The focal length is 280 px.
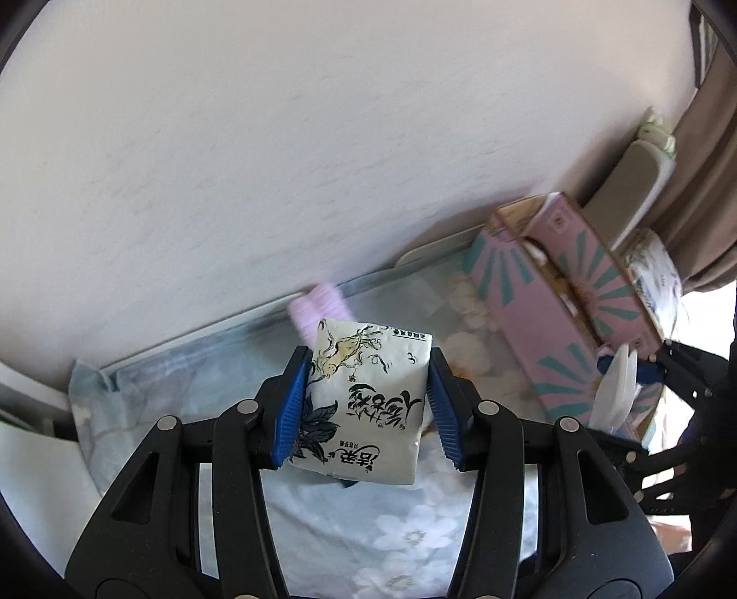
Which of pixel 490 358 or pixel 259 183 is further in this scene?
pixel 490 358

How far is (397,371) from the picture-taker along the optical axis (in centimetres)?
10.6

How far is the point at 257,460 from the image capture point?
6.1 cm

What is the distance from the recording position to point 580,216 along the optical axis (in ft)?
1.023

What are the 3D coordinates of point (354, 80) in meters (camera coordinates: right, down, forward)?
(-0.007, -0.117, 0.119)

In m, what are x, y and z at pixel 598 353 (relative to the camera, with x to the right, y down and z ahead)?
(0.222, 0.054, 0.202)

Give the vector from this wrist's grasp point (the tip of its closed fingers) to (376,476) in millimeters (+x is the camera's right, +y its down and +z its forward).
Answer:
(3, 32, -39)

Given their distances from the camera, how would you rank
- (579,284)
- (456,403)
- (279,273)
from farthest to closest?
(579,284), (279,273), (456,403)

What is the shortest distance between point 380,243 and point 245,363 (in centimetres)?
20.7

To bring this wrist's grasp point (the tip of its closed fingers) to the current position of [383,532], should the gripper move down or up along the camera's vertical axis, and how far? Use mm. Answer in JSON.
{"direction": "down", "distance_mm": 198}

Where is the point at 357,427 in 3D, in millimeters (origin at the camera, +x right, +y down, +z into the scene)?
(-4, 48, 97)

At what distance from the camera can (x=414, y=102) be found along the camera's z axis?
14.6cm

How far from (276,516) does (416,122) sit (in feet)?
1.250

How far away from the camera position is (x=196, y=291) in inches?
8.21

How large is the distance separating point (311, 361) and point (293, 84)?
0.134 meters

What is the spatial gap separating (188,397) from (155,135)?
29.0 centimetres

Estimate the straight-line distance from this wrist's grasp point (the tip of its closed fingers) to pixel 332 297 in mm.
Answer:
164

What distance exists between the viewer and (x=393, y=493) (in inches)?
9.12

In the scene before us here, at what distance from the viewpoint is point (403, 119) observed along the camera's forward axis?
0.513 ft

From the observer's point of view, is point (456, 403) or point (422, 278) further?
point (422, 278)

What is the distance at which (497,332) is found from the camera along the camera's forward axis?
1.081 ft

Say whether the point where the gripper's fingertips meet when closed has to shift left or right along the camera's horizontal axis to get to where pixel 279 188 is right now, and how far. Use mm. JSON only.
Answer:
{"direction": "left", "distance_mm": 58}

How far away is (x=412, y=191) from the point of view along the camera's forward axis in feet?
0.765

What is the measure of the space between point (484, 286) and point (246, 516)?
34.7 cm

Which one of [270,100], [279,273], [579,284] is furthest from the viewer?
[579,284]

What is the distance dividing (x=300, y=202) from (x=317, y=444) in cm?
15.7

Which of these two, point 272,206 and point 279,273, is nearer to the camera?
point 272,206
